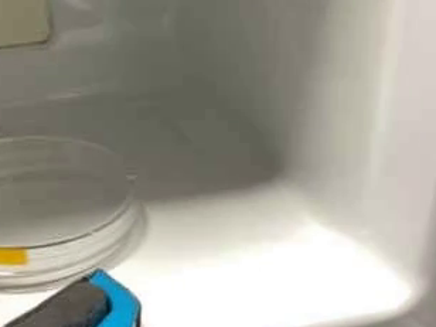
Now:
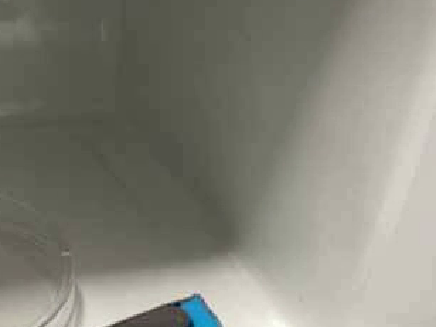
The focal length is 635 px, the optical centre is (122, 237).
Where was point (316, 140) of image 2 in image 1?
[330, 61]
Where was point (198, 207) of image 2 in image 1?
[251, 147]
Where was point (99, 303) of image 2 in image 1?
[162, 220]
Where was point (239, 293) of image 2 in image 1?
[281, 206]
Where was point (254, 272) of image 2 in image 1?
[295, 190]
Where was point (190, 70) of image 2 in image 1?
[236, 30]
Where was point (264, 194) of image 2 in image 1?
[298, 120]
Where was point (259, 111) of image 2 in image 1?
[289, 49]
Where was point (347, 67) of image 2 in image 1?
out of view
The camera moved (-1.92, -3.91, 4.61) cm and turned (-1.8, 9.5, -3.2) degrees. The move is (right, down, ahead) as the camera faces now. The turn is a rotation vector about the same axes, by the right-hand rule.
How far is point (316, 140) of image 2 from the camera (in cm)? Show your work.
In image 1: (330, 61)
Lens distortion: small
Corrected for the turn = (330, 61) rotated by (1.8, -9.5, 3.2) degrees = (229, 56)
Disparity in x = 229 − 316 = -87 px
Pixels from centre = 229 − 122 = 107 px
Depth = (focal length × move right − pixels from centre × move ahead) / disparity = (635 × (-1.92) − 107 × 4.61) / (-87) = (-1219.2 − 493.27) / (-87) = -1712.47 / (-87) = 19.7 cm
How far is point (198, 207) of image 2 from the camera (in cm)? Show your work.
In image 1: (251, 147)
Lens distortion: small
Corrected for the turn = (251, 147) rotated by (1.8, -9.5, 3.2) degrees = (150, 133)
Disparity in y = 133 − 207 = -74 px
Pixels from centre = 133 − 237 = -104 px
Depth = (focal length × move down − pixels from centre × move ahead) / disparity = (635 × (-3.91) − (-104) × 4.61) / (-74) = (-2482.85 − (-479.44)) / (-74) = -2003.41 / (-74) = 27.1 cm
